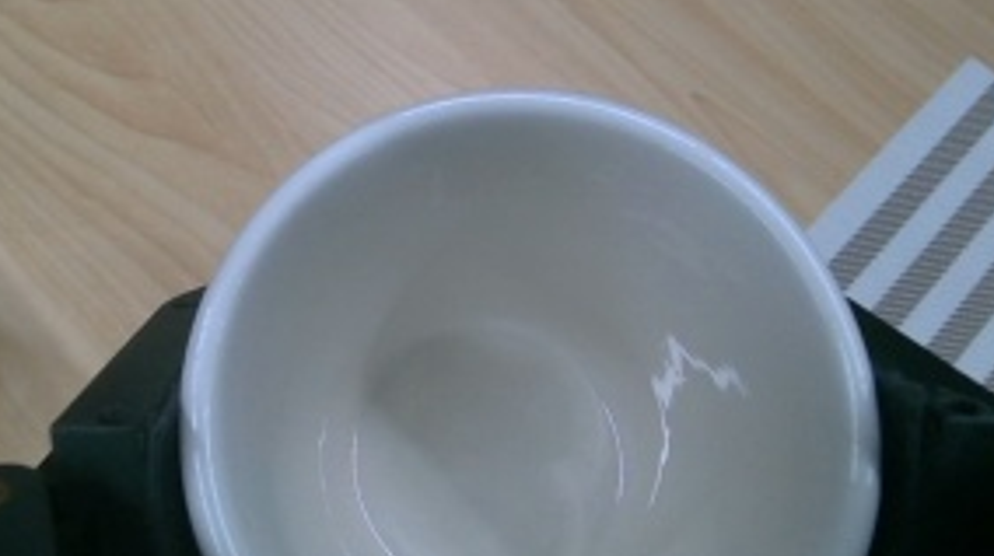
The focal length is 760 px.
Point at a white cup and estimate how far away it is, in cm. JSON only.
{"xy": [533, 449], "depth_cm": 9.5}
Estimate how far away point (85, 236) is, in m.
0.276
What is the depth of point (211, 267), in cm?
27.4
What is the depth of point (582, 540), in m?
0.092
